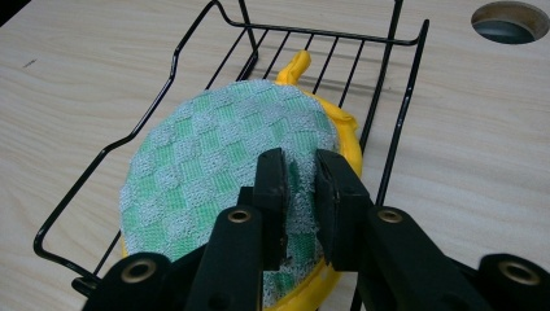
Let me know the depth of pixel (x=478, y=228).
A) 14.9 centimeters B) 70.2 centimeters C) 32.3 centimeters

A)

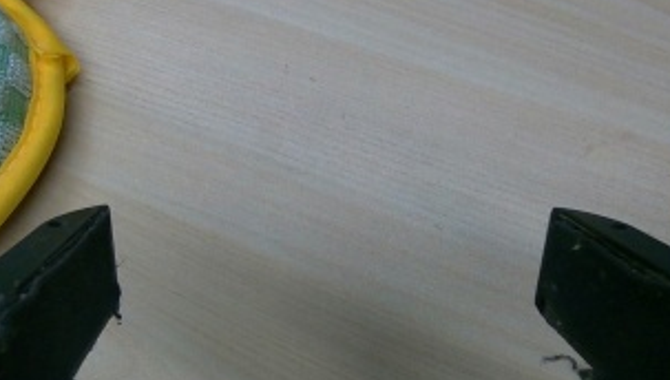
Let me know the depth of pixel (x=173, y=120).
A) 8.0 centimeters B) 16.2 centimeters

B)

